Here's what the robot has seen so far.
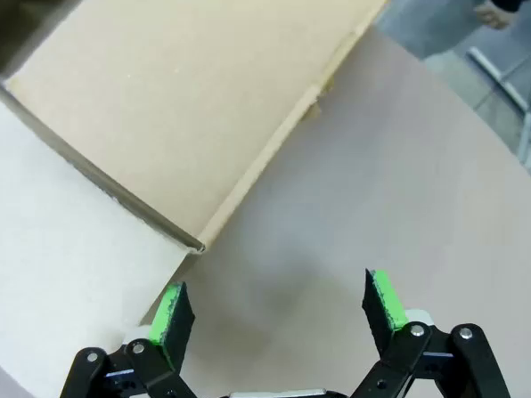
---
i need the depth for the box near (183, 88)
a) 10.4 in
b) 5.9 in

b)

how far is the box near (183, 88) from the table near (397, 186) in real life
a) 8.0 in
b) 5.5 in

a)

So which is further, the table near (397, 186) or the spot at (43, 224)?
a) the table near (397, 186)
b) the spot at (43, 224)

a)

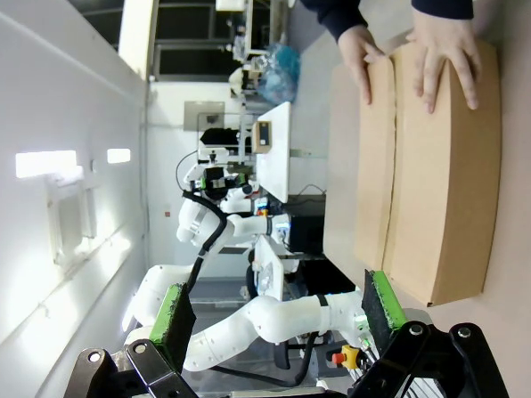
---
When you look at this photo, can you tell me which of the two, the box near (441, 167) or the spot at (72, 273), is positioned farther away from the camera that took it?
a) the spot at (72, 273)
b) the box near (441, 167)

a)

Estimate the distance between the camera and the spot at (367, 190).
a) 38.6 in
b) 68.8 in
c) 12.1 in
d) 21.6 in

d)

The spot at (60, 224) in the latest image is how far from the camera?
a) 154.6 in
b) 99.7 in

b)

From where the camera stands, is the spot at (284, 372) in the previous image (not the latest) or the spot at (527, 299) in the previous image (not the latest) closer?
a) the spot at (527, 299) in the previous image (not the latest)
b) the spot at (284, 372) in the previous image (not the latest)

b)

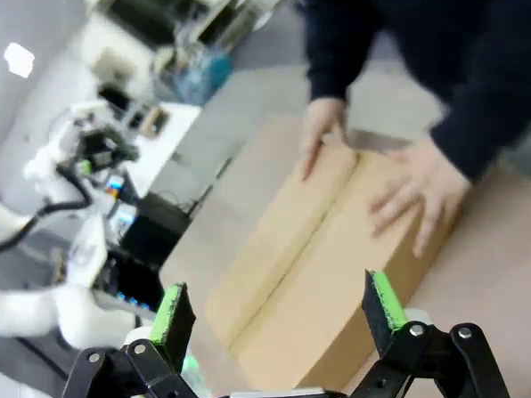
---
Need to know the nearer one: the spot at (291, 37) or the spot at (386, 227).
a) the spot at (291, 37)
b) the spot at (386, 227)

b)

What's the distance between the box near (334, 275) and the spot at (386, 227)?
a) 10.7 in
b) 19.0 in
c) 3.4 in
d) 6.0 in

c)

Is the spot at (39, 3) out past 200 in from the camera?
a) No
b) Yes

a)

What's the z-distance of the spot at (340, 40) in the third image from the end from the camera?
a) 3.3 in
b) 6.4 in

b)

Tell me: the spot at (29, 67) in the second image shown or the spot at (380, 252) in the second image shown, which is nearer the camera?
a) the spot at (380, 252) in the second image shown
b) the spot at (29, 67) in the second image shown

a)

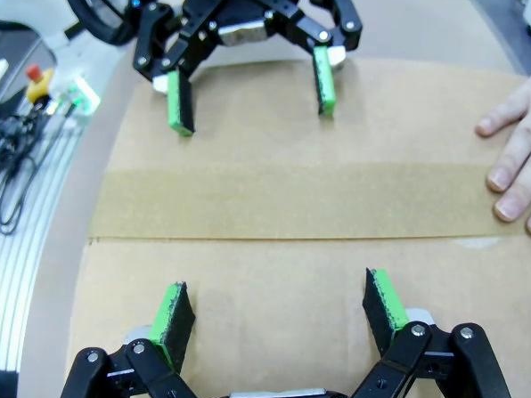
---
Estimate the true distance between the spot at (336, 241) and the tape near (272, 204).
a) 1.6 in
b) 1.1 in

a)

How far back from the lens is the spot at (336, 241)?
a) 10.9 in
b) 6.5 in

b)

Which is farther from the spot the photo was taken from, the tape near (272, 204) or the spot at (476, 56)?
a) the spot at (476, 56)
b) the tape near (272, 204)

a)

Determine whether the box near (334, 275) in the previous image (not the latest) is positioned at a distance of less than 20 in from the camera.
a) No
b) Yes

b)

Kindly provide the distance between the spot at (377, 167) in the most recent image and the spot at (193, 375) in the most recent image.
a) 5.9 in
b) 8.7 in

a)

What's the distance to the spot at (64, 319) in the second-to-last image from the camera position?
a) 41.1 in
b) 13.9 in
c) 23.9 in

c)

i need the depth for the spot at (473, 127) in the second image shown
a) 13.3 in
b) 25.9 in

a)

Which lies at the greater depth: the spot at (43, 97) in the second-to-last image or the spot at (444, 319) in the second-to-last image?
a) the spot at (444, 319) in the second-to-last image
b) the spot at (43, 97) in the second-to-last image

b)

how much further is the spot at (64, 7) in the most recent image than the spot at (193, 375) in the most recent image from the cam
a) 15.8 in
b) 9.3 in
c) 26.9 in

b)

